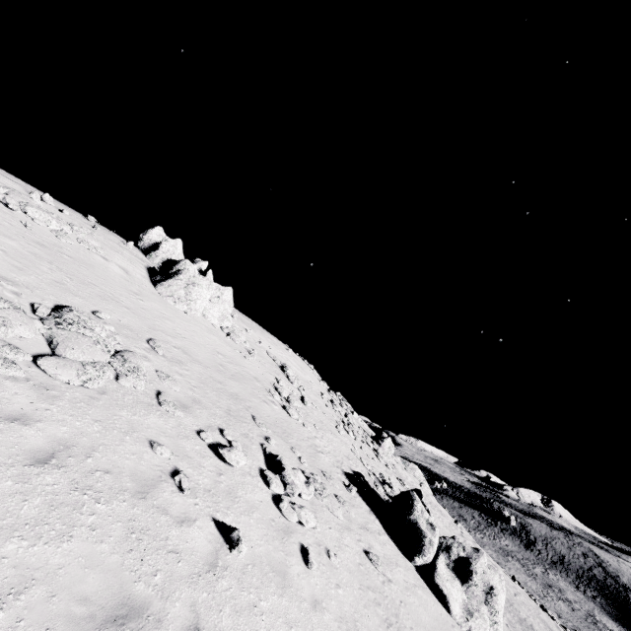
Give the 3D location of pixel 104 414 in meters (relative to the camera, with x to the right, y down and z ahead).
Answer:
(-5.64, 2.64, 8.41)

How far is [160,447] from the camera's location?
873 cm

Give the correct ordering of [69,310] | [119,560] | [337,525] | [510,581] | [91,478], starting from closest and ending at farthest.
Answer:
1. [119,560]
2. [91,478]
3. [69,310]
4. [337,525]
5. [510,581]

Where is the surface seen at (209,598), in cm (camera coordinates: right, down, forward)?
(-213, 569, 633)

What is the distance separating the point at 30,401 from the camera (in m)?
7.18

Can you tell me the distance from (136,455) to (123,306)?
29.7 feet

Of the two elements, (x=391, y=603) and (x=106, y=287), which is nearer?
(x=391, y=603)

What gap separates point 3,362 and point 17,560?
4614 mm

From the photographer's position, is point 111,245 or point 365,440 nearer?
point 111,245

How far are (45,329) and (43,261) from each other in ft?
17.9

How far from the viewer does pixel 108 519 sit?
6.23m

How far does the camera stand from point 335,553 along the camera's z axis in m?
10.9

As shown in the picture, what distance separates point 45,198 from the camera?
18859 mm

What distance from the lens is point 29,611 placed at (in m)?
4.39

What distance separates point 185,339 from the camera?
1695cm

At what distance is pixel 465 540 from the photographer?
31203 millimetres

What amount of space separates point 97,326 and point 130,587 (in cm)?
807

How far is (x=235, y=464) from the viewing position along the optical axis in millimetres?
10406

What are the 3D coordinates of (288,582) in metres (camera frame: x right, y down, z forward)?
(-0.71, 6.95, 8.22)

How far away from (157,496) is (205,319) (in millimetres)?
16185

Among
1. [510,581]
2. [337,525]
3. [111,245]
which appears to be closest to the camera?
[337,525]

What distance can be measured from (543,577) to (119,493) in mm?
105719

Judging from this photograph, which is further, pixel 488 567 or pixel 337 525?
pixel 488 567
